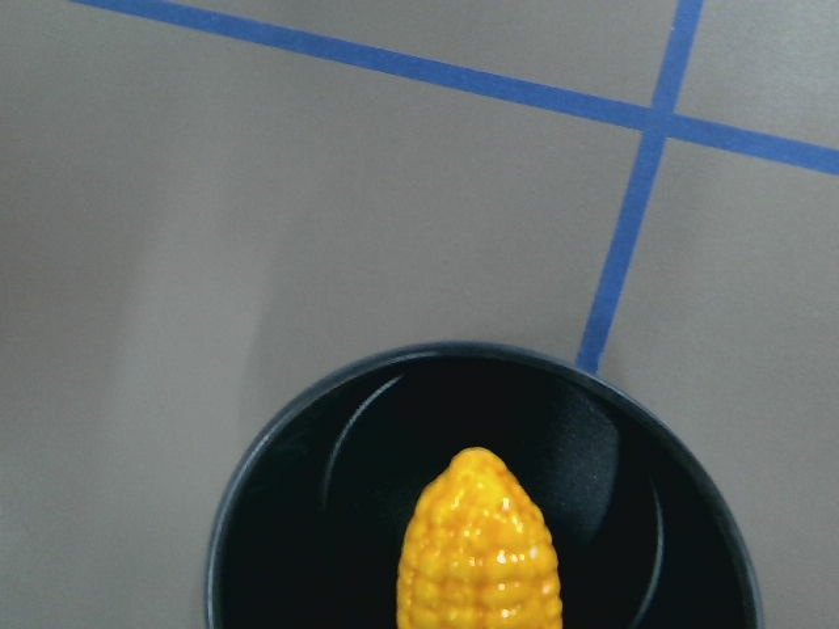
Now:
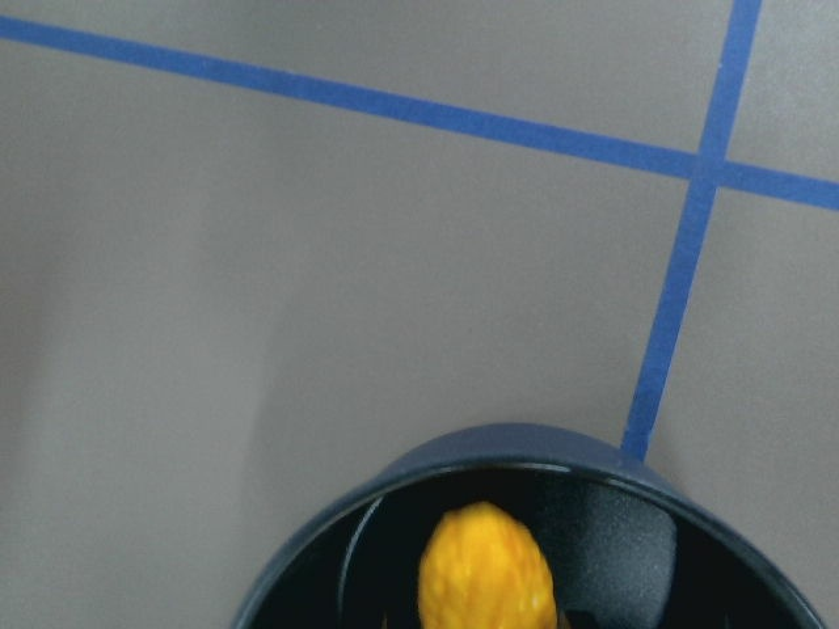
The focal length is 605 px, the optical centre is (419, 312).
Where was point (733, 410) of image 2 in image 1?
[673, 336]
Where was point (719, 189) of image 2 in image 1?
[668, 139]
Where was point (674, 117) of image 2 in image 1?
[631, 74]
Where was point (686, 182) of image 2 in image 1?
[639, 133]
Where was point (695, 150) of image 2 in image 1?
[648, 104]
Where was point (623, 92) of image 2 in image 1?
[586, 51]
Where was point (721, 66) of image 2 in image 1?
[674, 29]
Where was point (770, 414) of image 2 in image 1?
[705, 340]
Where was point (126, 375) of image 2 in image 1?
[137, 300]
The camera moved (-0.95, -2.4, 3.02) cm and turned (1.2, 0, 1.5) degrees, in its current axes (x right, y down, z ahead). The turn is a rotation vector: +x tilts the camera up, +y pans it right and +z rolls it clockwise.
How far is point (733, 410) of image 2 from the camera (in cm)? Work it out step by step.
Same point in image 1: (673, 336)
Lens distortion: small
Without the rotation = (673, 336) rotated by (-1.2, 0, -1.5) degrees = (674, 342)
Parallax in y = 342 − 410 = -68 px
Pixels from centre = 342 − 312 = 30 px
Depth = (focal length × move down − pixels from centre × move ahead) / parallax = (605 × (-2.4) − 30 × 3.02) / (-68) = (-1452 − 90.6) / (-68) = -1542.6 / (-68) = 22.7 cm
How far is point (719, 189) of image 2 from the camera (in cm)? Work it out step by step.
Same point in image 1: (668, 139)
Lens distortion: small
Without the rotation = (668, 139) rotated by (-1.2, 0, -1.5) degrees = (662, 146)
Parallax in x = 662 − 719 = -57 px
Pixels from centre = 662 − 419 = 243 px
Depth = (focal length × move right − pixels from centre × move ahead) / parallax = (605 × (-0.95) − 243 × 3.02) / (-57) = (-574.75 − 733.86) / (-57) = -1308.61 / (-57) = 23.0 cm
